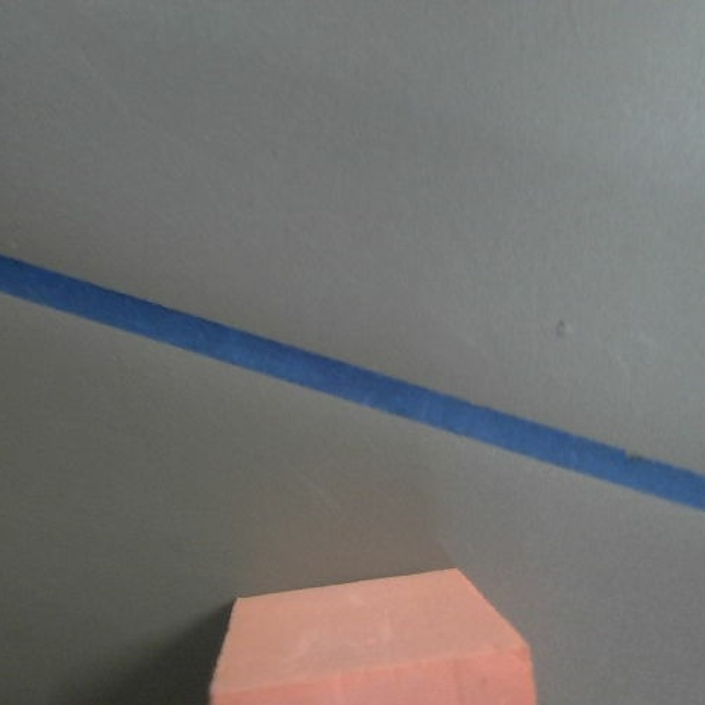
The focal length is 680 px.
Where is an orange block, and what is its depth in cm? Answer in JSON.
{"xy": [411, 639], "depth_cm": 14.3}
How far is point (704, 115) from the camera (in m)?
0.19
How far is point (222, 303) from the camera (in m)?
0.19
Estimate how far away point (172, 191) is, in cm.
18.9
